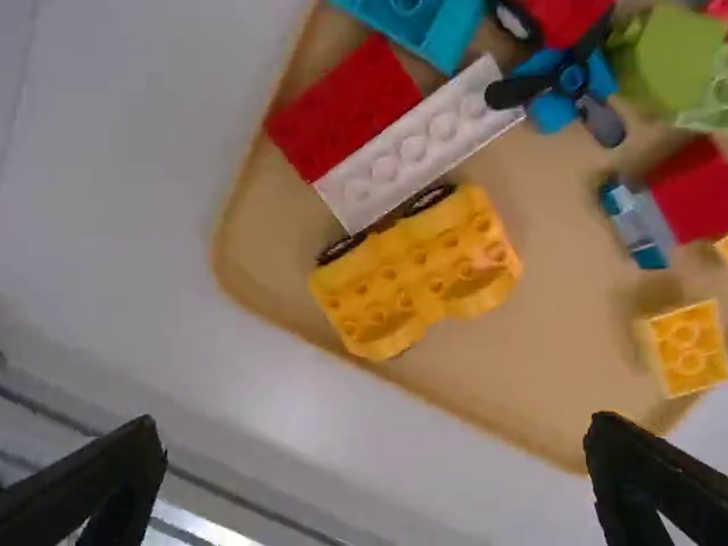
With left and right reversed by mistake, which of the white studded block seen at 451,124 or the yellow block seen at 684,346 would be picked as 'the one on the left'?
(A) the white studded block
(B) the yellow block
(B) the yellow block
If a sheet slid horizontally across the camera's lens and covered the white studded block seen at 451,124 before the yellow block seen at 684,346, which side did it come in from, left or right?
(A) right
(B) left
(B) left
